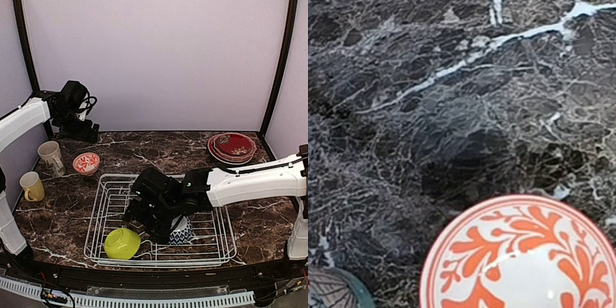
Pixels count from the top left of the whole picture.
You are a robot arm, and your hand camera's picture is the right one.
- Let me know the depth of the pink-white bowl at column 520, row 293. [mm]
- 264 mm
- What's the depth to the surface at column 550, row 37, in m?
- 0.315 m
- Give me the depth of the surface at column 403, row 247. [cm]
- 30.1 cm
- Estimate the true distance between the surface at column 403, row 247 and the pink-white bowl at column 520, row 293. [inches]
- 3.6 in
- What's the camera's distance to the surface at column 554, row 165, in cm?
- 29.2 cm
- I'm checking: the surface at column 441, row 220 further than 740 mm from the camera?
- no
